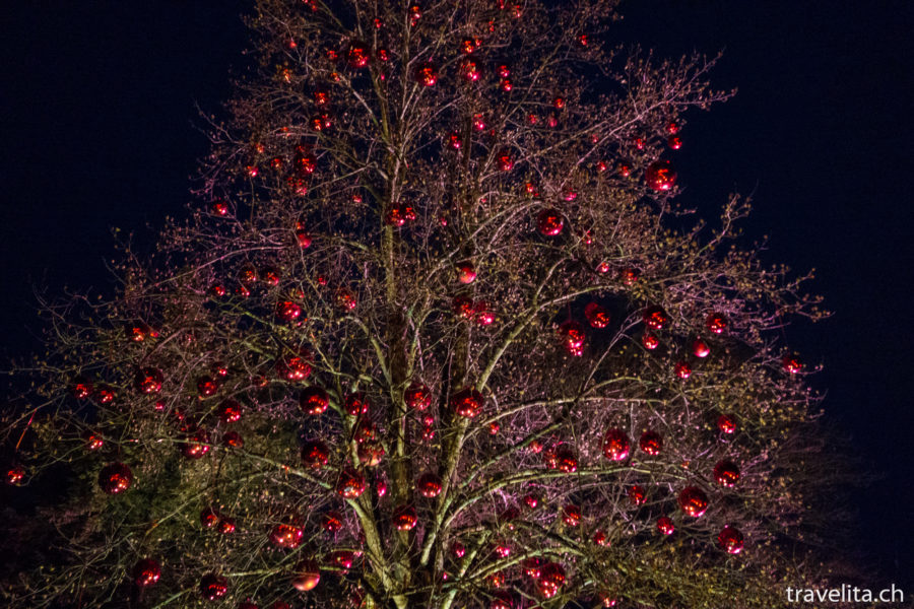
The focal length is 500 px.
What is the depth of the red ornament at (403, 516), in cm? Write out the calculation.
Opposite edges: (404, 505), (404, 531)
Actual span ≈ 21.4 cm
Span in the image = 531 − 505 = 26 px
Depth = focal length × actual span ÷ span in the image = 500 × 21.4 ÷ 26 = 411.5 cm
